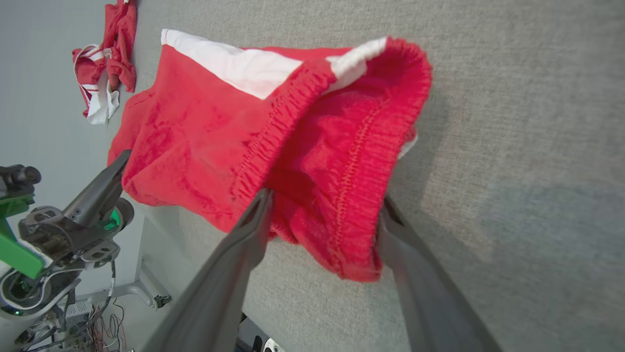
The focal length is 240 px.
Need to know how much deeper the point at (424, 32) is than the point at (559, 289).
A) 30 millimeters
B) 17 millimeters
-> A
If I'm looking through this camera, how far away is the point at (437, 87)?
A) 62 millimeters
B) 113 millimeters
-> B
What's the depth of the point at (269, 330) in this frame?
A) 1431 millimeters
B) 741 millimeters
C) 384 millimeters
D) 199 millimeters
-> D
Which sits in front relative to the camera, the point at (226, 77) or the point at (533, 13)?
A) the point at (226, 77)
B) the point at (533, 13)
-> B
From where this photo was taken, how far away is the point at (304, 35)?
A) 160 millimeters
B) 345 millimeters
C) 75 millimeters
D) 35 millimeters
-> A
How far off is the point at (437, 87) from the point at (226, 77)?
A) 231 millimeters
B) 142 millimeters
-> B
